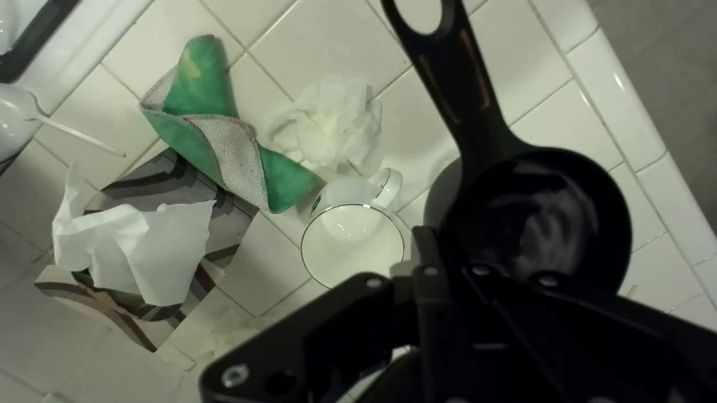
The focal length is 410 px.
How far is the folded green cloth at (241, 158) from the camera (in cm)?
39.4
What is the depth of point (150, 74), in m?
0.398
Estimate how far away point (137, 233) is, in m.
0.242
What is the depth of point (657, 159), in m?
0.436
